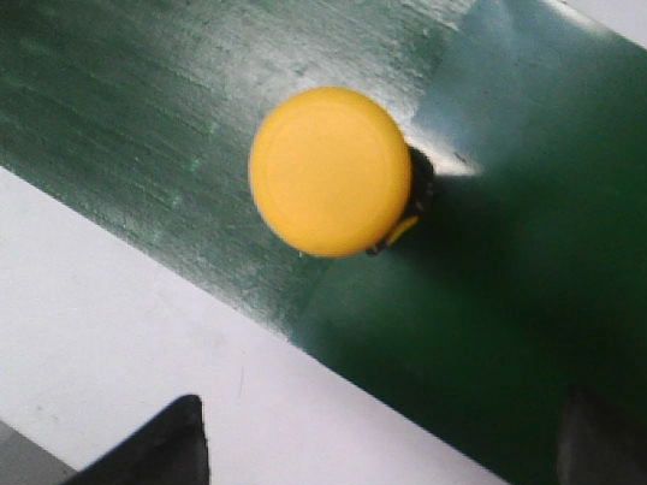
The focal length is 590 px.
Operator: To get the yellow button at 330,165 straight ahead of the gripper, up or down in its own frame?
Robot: up
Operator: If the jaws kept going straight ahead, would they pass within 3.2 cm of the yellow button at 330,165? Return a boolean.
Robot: false
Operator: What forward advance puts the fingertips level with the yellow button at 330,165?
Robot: 0.012 m
